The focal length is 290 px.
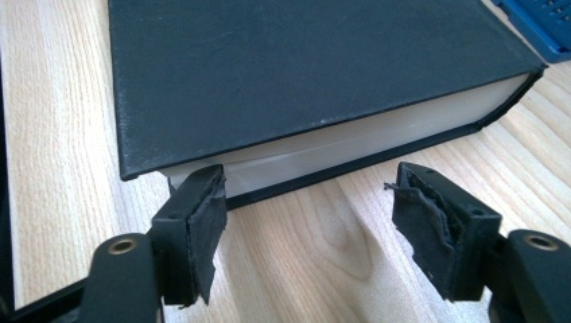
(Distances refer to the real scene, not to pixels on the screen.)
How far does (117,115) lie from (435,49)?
0.378ft

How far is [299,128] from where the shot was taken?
0.093 m

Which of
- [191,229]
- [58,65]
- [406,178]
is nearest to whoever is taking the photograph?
[191,229]

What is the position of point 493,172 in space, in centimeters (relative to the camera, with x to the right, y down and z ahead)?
(9.3, 0.5, 12.9)

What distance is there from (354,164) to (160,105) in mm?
80

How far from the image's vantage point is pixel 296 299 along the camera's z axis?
0.105 m

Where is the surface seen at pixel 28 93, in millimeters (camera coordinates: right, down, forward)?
(-128, -34, 146)

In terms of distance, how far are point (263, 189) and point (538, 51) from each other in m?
0.171

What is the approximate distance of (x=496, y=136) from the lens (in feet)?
0.451

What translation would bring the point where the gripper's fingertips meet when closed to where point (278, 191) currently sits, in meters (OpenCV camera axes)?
(-0.012, 0.006, 0.009)

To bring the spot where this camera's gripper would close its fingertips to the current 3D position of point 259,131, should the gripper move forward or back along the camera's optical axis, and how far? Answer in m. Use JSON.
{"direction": "back", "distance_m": 0.020}

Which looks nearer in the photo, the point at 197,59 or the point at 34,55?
the point at 197,59

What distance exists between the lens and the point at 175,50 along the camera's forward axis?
110 mm

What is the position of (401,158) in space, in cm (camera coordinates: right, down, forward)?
(5.3, -0.1, 13.2)

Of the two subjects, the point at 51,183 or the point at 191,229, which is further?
the point at 51,183

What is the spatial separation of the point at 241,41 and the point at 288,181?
5.8cm

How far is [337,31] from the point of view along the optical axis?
11.3 cm

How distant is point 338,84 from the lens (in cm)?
10.1

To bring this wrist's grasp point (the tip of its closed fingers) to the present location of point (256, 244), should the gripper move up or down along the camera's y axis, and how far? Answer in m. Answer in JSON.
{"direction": "down", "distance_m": 0.026}

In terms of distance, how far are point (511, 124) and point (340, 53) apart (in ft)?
0.321

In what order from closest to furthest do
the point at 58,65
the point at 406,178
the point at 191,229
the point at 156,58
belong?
the point at 191,229
the point at 406,178
the point at 156,58
the point at 58,65

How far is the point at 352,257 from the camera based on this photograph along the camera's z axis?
0.112 m

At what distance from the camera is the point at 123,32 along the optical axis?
0.382 feet

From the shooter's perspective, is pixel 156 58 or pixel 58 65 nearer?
pixel 156 58

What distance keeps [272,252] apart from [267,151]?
40mm

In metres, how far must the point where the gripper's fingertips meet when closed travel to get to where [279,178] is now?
0.013

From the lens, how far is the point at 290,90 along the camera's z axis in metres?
0.100
